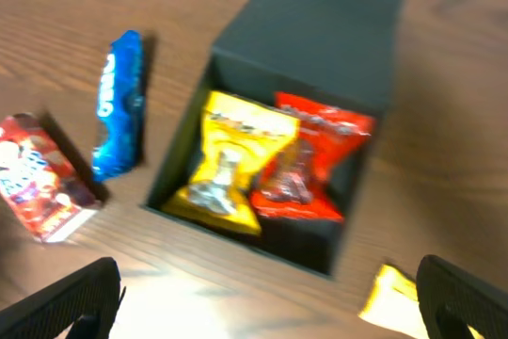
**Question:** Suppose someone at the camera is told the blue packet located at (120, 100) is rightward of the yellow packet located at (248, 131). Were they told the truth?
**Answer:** no

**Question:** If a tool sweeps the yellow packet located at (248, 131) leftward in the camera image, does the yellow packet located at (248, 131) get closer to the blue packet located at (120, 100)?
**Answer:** yes

